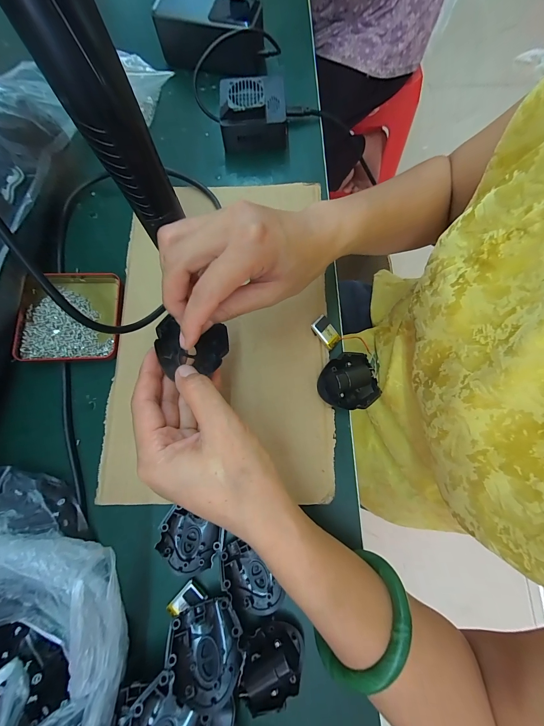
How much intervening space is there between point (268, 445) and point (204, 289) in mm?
154

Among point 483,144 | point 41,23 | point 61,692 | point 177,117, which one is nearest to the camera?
point 41,23

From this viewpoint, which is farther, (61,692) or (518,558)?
(61,692)

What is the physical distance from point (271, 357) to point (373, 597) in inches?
8.06

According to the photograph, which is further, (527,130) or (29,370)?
(29,370)

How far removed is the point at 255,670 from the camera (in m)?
0.21

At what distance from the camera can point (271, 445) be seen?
0.874ft

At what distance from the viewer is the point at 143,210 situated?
21.6 centimetres

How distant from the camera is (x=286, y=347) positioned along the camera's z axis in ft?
0.97

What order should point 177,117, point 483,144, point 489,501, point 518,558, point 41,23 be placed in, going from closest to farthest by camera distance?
point 41,23 → point 518,558 → point 489,501 → point 483,144 → point 177,117

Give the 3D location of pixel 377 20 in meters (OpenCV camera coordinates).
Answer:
(0.220, -0.712, 0.621)

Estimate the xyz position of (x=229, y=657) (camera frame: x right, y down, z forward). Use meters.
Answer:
(-0.034, 0.230, 0.215)

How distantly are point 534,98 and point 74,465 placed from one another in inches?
18.41

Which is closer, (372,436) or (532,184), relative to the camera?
(532,184)

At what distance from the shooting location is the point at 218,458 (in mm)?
168

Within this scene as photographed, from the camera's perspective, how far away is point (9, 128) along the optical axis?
0.906ft

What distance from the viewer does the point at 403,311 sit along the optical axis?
1.264 ft

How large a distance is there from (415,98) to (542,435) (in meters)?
1.05

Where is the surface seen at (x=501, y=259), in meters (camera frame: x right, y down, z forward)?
(0.165, -0.074, 0.210)

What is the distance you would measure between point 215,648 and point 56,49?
0.39 m

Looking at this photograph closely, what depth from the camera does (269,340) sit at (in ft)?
0.97

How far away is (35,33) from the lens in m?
0.13

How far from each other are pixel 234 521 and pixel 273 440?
10.7 centimetres
